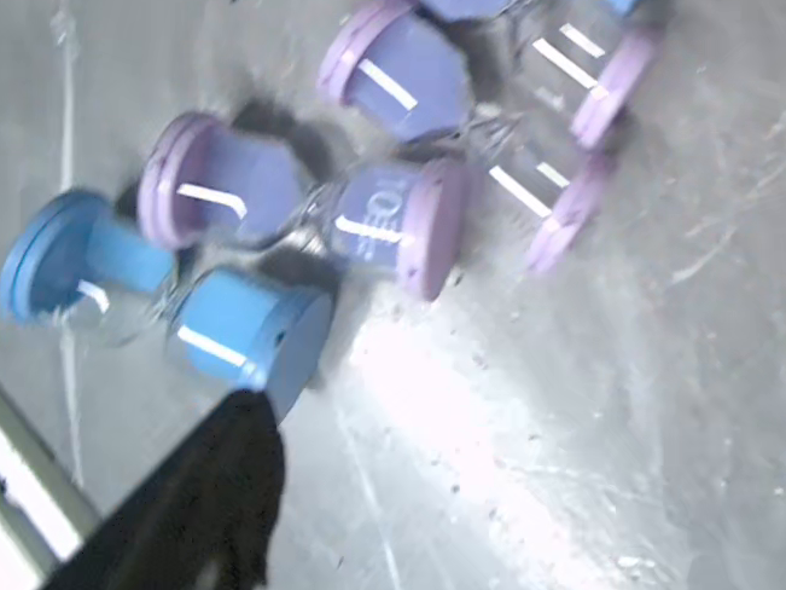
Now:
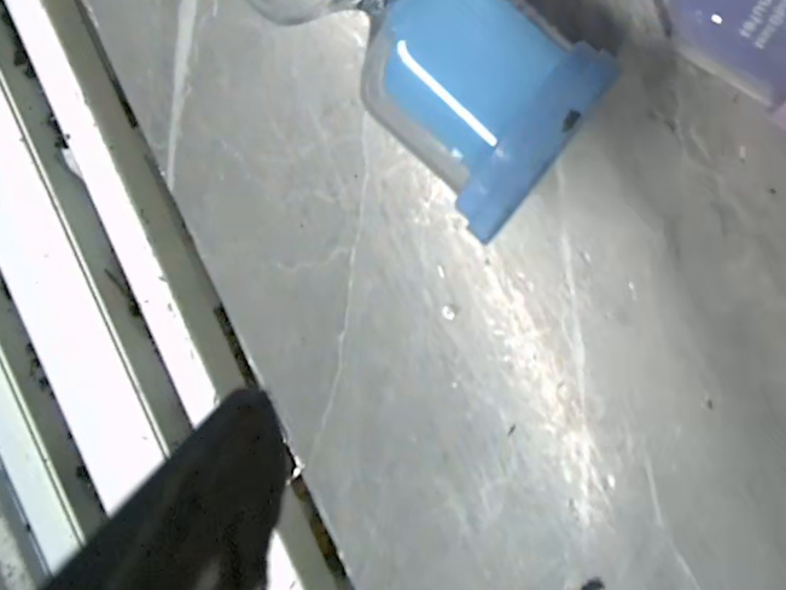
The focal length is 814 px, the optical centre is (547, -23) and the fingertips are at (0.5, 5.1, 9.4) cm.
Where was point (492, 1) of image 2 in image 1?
[232, 281]
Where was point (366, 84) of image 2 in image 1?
[171, 360]
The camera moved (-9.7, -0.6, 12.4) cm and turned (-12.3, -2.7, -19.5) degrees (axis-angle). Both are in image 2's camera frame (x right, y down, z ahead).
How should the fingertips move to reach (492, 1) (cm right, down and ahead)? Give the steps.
Same point in image 1: (232, 281)
Lens distortion: small
Without the rotation = (232, 281) rotated by (12.3, 2.7, 19.5) degrees = (237, -13)
Disparity in x = 237 - 492 = -255 px
Pixels from centre = 237 - 547 = -310 px
Depth = (focal length · move right - pixels from centre · move ahead) / disparity = (814 · (-9.7) - (-310) · 12.4) / (-255) = (-7895.8 - (-3844)) / (-255) = -4051.8 / (-255) = 15.9 cm
Right of the camera = (x - centre x) · depth / focal length = (492 - 547) · 15.9 / 814 = -1.1 cm
Down from the camera = (y - centre y) · depth / focal length = (1 - (-23)) · 15.9 / 814 = 0.5 cm
From the fingertips = (right, down, depth) - fingertips = (-1.1, 0.5, 15.9) - (0.5, 5.1, 9.4) = (-1.6, -4.6, 6.5) cm
If I closed now, would that point be between the fingertips? no
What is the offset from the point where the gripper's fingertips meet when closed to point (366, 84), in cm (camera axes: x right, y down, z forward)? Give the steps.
Same point in image 1: (171, 360)
Lens distortion: small
Without the rotation = (171, 360) rotated by (12.3, 2.7, 19.5) degrees = (166, 35)
Disparity in x = 166 - 366 = -200 px
Pixels from centre = 166 - 547 = -381 px
Depth = (focal length · move right - pixels from centre · move ahead) / disparity = (814 · (-9.7) - (-381) · 12.4) / (-200) = (-7895.8 - (-4724.4)) / (-200) = -3171.4 / (-200) = 15.9 cm
Right of the camera ≈ -3.5 cm
Down from the camera ≈ 1.9 cm
From the fingertips = (right, down, depth) - fingertips = (-3.5, 1.9, 15.9) - (0.5, 5.1, 9.4) = (-4.0, -3.2, 6.5) cm
If I closed now, would that point be between the fingertips? no
